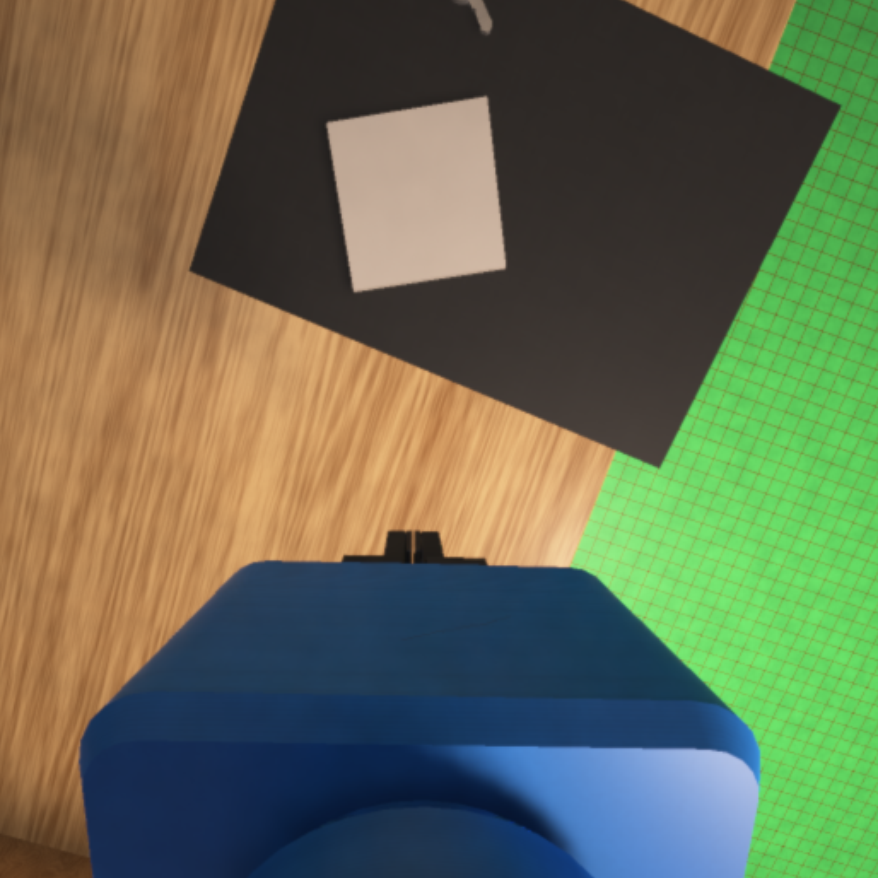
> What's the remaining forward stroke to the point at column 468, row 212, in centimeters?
14.5 cm
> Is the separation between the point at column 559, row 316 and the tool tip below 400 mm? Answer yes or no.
yes
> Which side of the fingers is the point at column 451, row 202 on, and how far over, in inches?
right by 1.1 in
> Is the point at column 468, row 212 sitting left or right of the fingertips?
right
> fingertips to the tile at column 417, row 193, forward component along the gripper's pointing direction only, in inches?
5.7 in
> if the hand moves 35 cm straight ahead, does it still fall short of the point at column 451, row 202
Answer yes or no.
no
